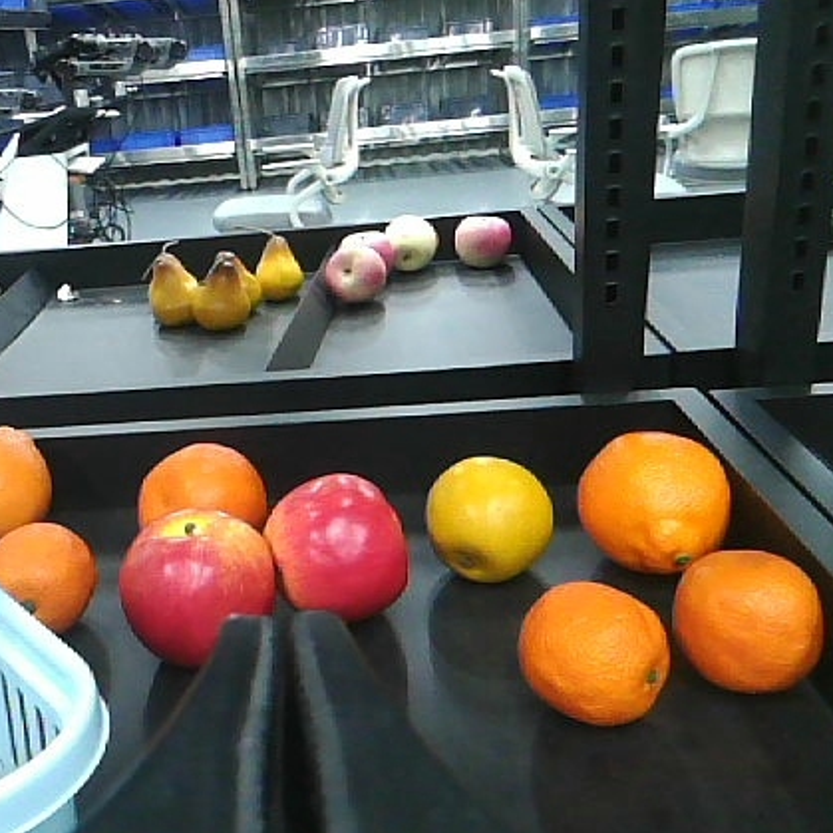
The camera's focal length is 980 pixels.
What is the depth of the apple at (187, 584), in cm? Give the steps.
Actual size ≈ 9.4 cm
Endpoints: (132, 625), (258, 532)
Apparent size = √((258 - 132)² + (625 - 532)²) = 157 px
Distance = focal length · actual size / apparent size = 980 · 9.4 / 157 = 58.7 cm
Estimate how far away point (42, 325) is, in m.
1.44
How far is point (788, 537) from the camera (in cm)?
57.2
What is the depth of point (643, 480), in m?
0.63
